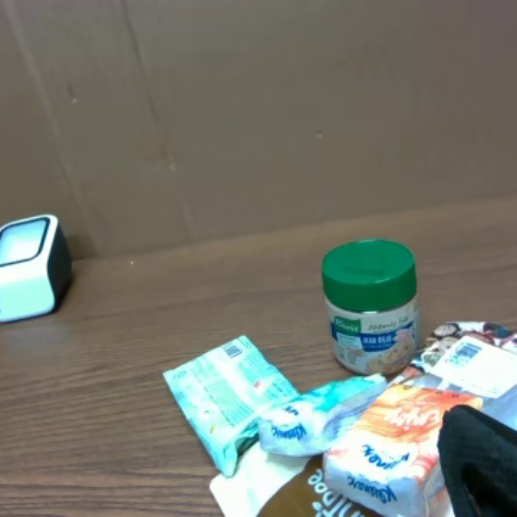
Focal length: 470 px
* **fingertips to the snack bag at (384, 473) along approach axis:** 76 mm
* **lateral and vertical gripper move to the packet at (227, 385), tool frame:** Right 5 mm / down 159 mm
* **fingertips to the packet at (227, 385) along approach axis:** 202 mm
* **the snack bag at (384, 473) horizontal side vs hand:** Right
